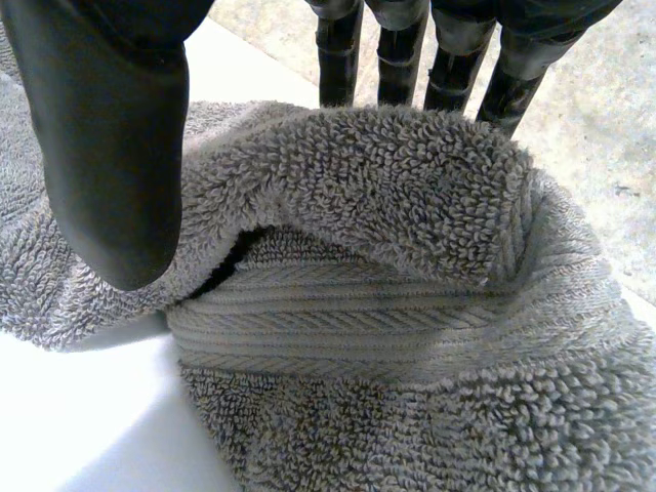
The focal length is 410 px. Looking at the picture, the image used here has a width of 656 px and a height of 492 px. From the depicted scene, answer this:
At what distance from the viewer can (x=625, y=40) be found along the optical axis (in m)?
0.493

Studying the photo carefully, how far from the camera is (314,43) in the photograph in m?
0.686

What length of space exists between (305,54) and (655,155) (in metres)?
0.537

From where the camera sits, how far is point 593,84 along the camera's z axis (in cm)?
51.9

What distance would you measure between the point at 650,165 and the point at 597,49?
16.4cm

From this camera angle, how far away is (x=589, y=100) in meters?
0.527

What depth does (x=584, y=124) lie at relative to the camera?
53.7 cm

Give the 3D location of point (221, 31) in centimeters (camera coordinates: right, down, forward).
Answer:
(-18.4, -37.9, 72.0)

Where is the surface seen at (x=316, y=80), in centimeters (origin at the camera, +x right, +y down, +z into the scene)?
(-1.4, -28.3, 70.2)

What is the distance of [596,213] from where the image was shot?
1.838ft

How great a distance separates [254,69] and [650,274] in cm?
65.0

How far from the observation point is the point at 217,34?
0.695 meters

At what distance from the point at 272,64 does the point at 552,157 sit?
1.556 feet

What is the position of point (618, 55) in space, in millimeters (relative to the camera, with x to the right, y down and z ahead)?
(368, -234, 500)

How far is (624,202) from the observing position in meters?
0.540

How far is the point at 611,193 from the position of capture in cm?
54.5
